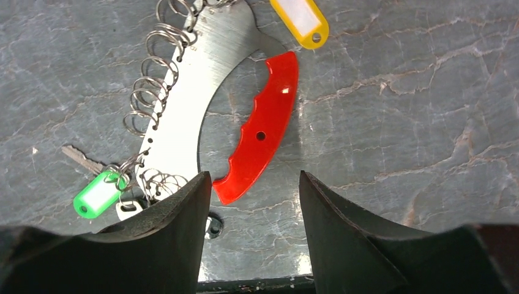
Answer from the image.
- From the camera's view, which way should the green tag near 100,194 not be slid if it is meant to get closer to the yellow tag near 300,13 sideways: left or right? Format: JSON
- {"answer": "left"}
- To move the key near 73,152 toward the frame edge it is already nearest, should the wrist yaw left or right? Format: JSON
- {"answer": "right"}
